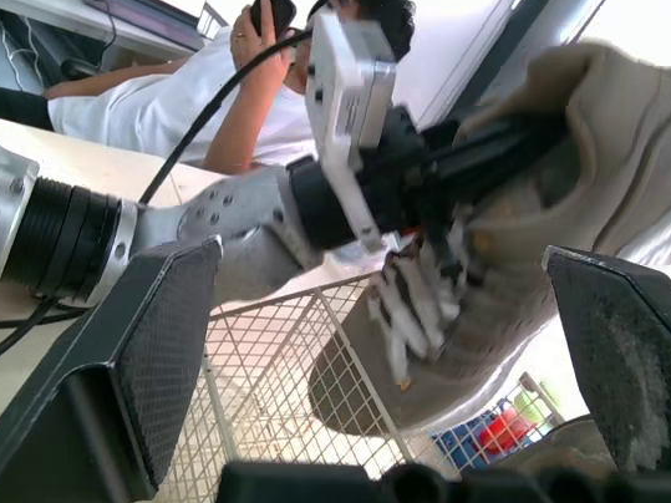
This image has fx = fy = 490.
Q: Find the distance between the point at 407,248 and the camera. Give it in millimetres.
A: 222 mm.
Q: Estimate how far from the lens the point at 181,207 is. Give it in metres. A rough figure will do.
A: 0.26 m.
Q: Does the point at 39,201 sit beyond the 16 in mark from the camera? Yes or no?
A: No.
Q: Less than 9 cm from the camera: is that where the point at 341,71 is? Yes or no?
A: No.
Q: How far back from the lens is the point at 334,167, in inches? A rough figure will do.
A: 8 in.
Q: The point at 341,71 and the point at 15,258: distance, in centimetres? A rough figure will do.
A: 17 cm.
